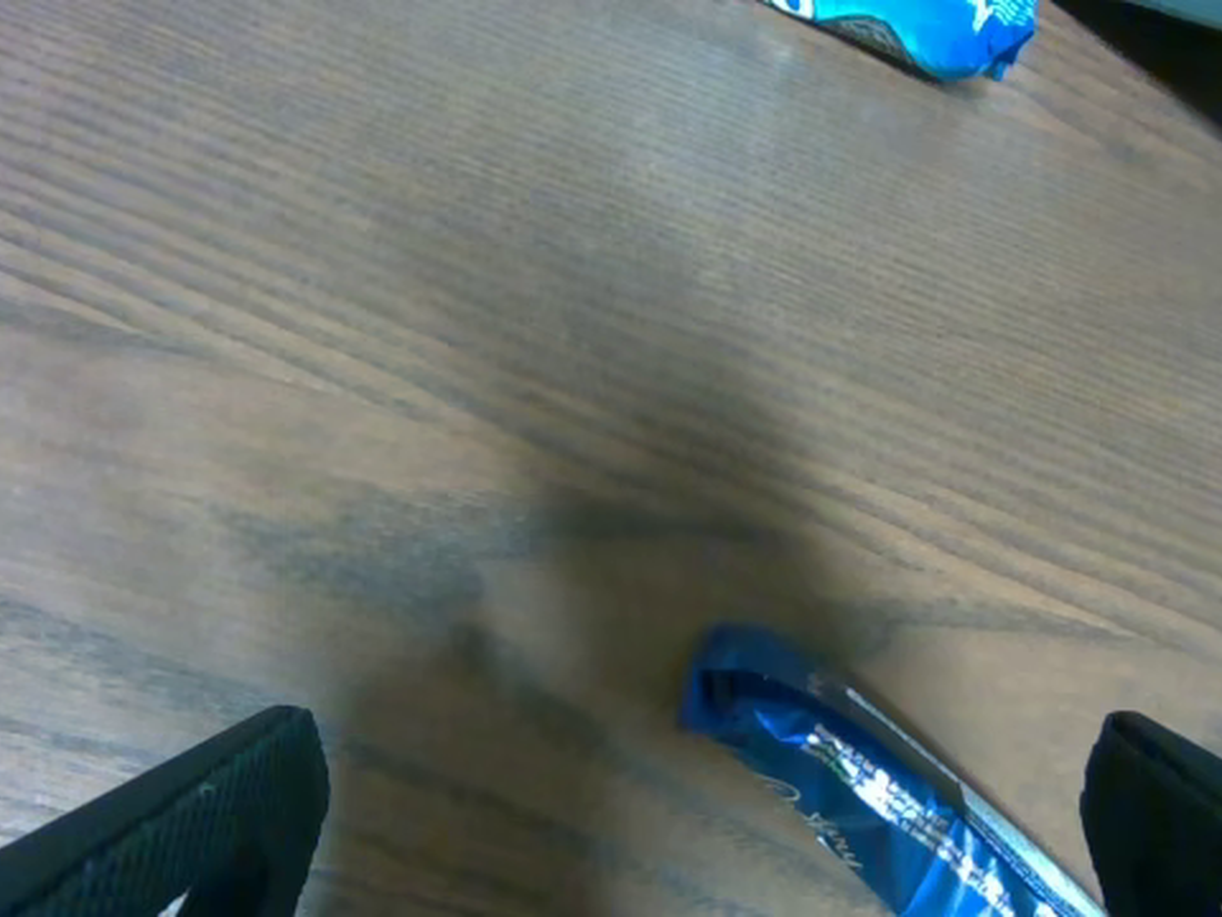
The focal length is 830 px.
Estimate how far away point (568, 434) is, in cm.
21.3
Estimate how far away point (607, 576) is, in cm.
20.1
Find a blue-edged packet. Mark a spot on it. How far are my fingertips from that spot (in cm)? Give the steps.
Where the fingertips would meet: at (689, 753), depth ≈ 9.5 cm
Blue-edged packet: at (905, 824), depth ≈ 18.1 cm
Ahead = object depth - fingertip depth = 18.1 - 9.5 = 8.6 cm
Right of the fingertips ≈ 4.7 cm
Down from the fingertips ≈ 4.6 cm
Total distance = √(ahead² + right² + down²) = √(8.6² + 4.7² + 4.6²) = 10.8 cm
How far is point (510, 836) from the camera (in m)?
0.177
